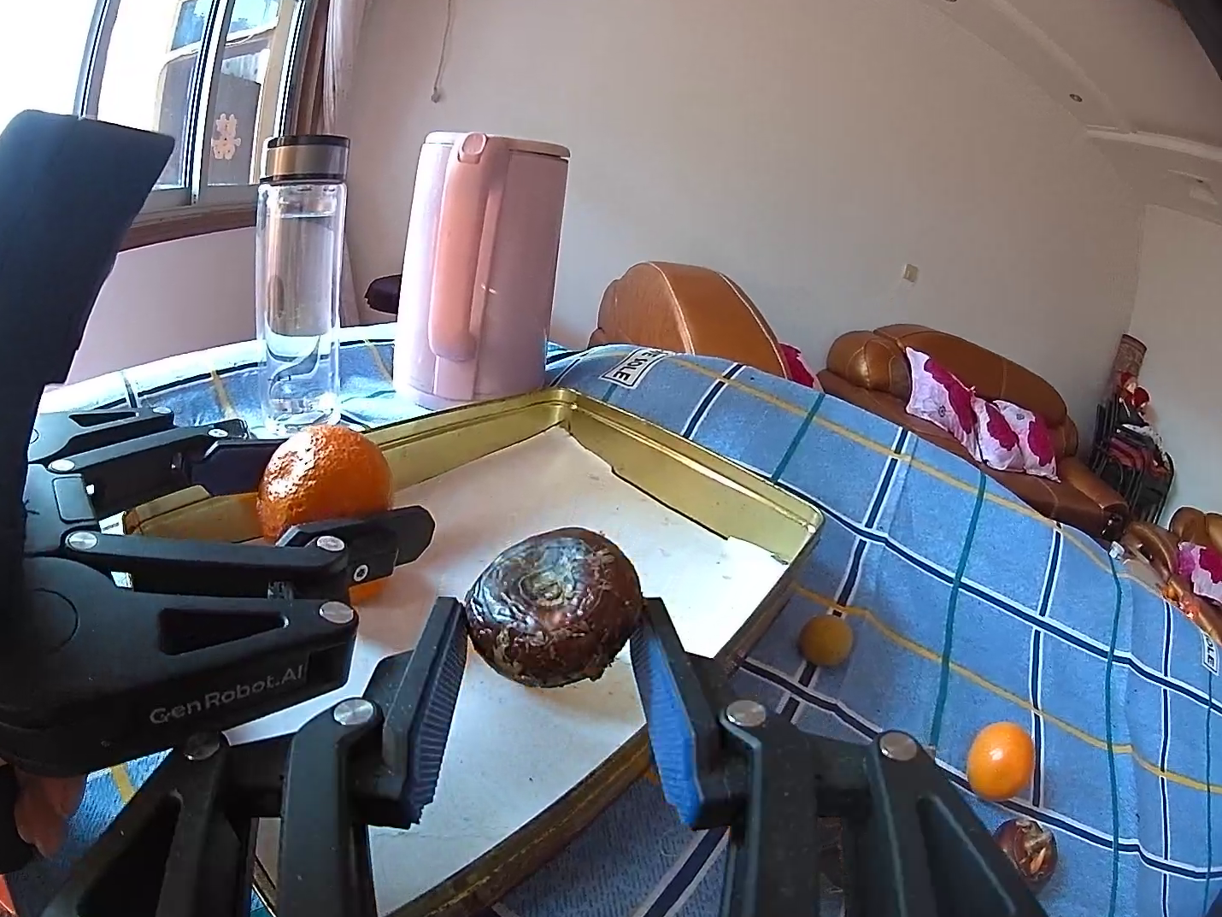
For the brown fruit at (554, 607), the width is 0.03 metres.
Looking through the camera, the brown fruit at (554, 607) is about 0.11 metres away.
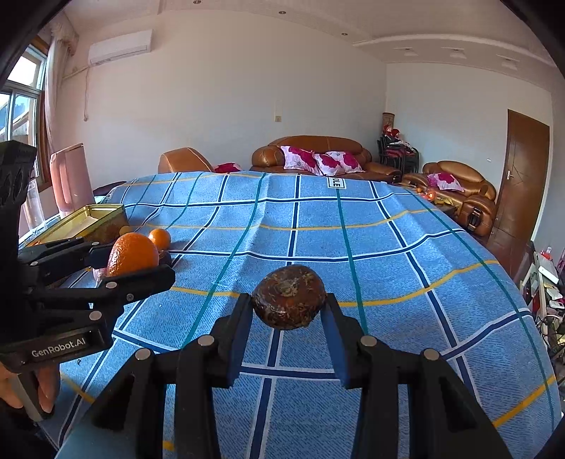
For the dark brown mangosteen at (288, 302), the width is 0.04 metres.
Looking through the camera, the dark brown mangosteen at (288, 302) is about 0.10 metres away.
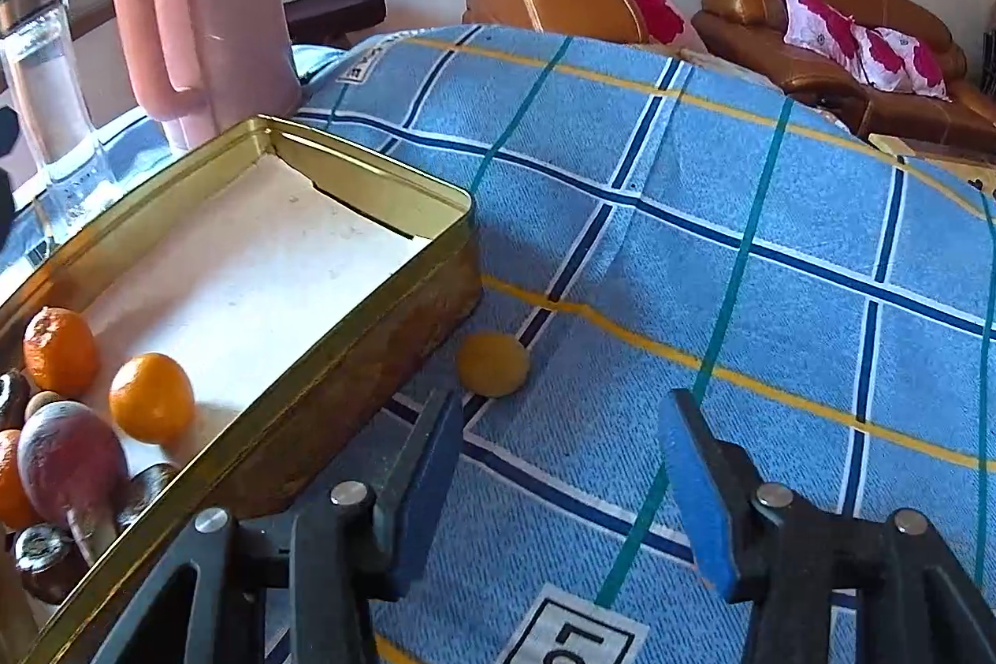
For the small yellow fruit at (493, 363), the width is 0.03 metres.
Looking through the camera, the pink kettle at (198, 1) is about 0.23 metres away.
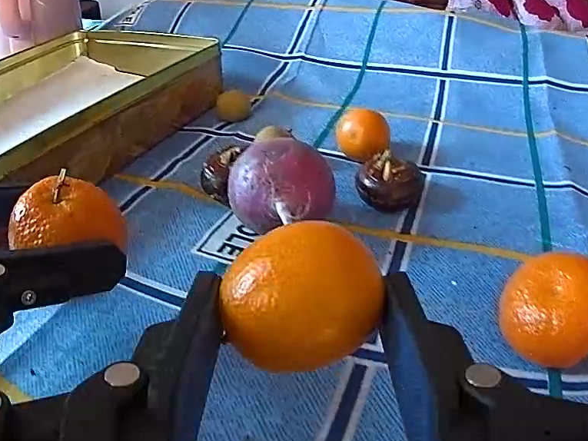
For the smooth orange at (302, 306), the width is 0.04 metres.
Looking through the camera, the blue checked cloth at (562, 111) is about 0.37 metres away.
